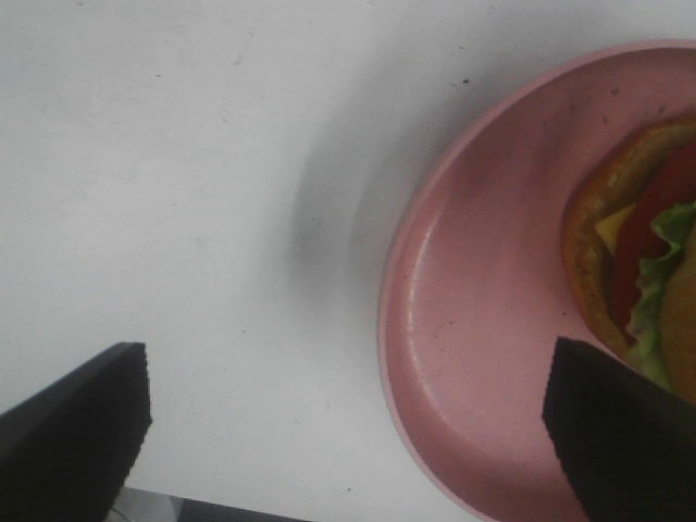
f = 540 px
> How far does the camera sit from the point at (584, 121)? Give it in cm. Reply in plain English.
Looking through the camera, the point at (584, 121) is about 21.6 cm away.
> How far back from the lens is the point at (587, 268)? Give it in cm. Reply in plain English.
The range from the camera to the point at (587, 268) is 20.3 cm.
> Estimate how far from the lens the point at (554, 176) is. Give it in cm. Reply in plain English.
The distance from the camera to the point at (554, 176) is 22.6 cm.
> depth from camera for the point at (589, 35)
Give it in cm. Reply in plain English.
The depth at the point at (589, 35) is 22.4 cm.
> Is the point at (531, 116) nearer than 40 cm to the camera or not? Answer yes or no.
Yes
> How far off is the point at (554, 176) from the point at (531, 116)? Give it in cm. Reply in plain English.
The actual distance between the point at (531, 116) and the point at (554, 176) is close to 2.9 cm.
